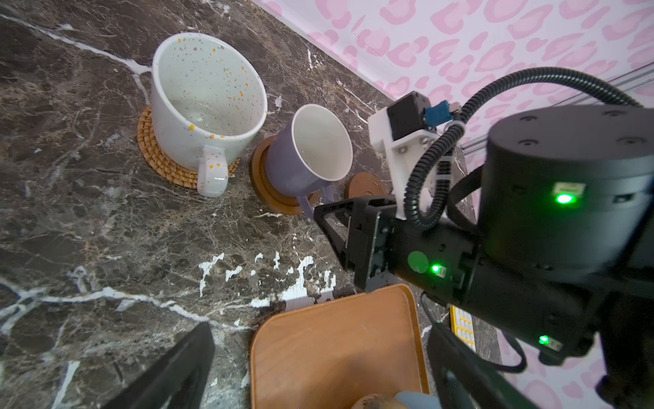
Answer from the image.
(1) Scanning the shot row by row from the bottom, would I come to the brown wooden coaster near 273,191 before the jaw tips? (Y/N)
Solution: N
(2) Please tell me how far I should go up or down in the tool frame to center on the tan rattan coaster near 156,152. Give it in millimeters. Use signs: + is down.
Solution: -26
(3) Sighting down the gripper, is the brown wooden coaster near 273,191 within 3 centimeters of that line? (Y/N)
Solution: N
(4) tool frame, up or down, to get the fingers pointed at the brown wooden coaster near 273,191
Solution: down
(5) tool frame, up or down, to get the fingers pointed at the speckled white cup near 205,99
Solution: up
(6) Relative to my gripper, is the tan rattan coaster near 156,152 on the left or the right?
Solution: left
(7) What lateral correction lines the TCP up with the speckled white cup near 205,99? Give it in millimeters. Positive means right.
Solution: -124
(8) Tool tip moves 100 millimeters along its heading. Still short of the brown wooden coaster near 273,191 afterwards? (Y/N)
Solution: Y
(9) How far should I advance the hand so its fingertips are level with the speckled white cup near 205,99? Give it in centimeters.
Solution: 22.2
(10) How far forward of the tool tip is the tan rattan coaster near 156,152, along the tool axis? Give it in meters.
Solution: 0.177
